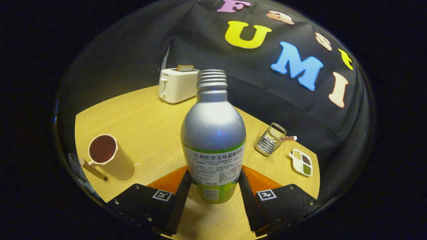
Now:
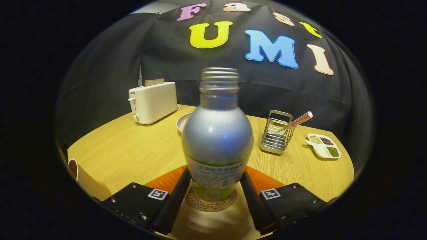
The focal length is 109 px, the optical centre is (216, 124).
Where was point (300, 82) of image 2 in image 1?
[309, 103]
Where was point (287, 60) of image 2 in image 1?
[307, 81]
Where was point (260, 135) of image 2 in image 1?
[258, 137]
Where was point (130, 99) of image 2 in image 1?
[162, 79]
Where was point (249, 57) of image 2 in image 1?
[274, 67]
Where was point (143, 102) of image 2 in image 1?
[174, 84]
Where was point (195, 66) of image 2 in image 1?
[223, 61]
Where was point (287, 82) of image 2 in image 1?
[297, 100]
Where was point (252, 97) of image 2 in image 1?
[263, 102]
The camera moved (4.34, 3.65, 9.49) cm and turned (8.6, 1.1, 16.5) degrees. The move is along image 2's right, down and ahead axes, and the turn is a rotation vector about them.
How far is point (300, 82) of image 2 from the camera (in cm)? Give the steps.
Match in image 1: (309, 103)
Lens distortion: too large to triangulate
Depth ~ 43.6 cm
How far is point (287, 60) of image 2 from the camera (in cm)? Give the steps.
Match in image 1: (307, 81)
Lens distortion: too large to triangulate
Depth ~ 41.2 cm
